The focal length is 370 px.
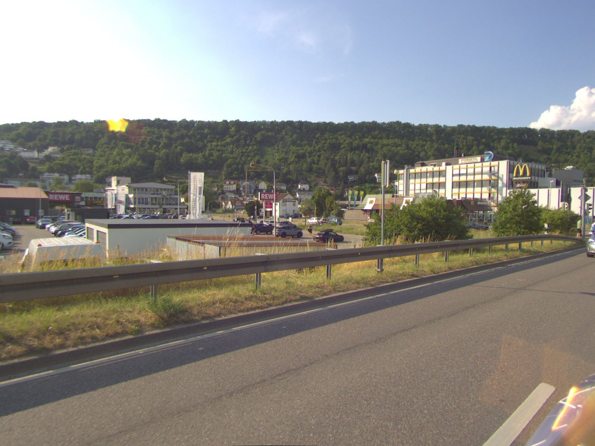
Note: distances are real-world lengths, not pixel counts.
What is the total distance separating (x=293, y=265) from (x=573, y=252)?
56.2 ft

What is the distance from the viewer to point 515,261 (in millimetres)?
13870

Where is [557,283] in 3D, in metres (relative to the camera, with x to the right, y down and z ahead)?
(6.15, 1.37, 9.18)

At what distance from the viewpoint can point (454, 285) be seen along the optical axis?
864cm

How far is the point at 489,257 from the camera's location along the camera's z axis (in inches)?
518

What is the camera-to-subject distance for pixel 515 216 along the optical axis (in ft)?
100

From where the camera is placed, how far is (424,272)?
9.68 metres

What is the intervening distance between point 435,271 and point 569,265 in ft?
19.9

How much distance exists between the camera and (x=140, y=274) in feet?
16.0

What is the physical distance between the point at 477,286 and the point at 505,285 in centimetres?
82

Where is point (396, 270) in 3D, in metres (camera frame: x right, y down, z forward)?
(2.54, 1.16, 9.75)

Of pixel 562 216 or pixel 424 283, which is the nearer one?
pixel 424 283

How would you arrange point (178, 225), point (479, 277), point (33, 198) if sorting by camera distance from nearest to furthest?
point (479, 277) < point (178, 225) < point (33, 198)

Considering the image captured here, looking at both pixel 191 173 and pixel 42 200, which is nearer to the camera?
pixel 191 173

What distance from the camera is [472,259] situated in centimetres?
1246

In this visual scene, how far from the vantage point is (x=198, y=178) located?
32.0 meters

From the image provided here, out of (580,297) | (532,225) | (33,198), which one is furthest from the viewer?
(33,198)

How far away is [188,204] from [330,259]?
26.2 meters

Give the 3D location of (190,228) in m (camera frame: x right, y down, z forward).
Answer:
(-6.27, 0.28, 21.20)

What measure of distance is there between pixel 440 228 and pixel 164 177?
23.7 meters

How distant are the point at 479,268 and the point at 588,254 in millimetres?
9042

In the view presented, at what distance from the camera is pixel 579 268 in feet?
39.7
